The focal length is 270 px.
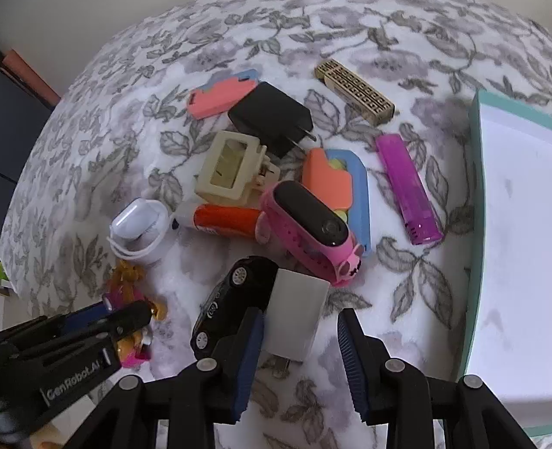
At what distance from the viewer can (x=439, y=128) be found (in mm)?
171

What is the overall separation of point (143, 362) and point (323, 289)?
148mm

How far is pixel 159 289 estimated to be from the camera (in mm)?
195

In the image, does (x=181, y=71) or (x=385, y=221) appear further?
(x=181, y=71)

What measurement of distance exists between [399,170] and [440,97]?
0.10m

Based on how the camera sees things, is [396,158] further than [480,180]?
Yes

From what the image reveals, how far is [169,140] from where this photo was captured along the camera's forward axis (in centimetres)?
24.9

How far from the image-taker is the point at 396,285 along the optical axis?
148 millimetres

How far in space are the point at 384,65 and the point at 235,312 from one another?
0.24 metres

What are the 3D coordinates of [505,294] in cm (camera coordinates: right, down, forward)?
(14.6, 4.2, 11.9)

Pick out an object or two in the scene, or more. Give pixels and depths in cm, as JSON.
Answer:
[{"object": "white charger", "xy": [295, 314], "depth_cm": 12.4}]

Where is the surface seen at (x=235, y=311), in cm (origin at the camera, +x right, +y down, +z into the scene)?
(-2.3, 4.8, 14.1)

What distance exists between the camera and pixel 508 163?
14.2 centimetres

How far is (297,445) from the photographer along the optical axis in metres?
0.13

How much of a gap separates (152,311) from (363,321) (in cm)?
14.9

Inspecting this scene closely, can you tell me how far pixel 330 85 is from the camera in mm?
207

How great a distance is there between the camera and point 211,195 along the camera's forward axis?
0.18 meters

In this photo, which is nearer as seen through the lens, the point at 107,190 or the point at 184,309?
the point at 184,309
